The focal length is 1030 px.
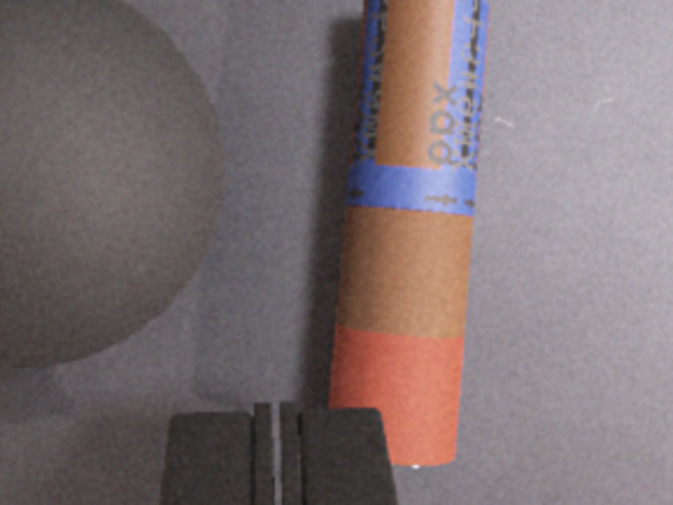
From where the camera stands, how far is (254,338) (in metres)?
0.16

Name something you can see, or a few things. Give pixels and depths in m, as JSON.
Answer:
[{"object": "battery", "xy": [411, 217], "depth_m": 0.139}, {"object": "ball", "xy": [22, 171], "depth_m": 0.107}]

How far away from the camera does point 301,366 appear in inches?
6.22

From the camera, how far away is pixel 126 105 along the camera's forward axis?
0.371ft

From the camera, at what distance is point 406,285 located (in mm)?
140
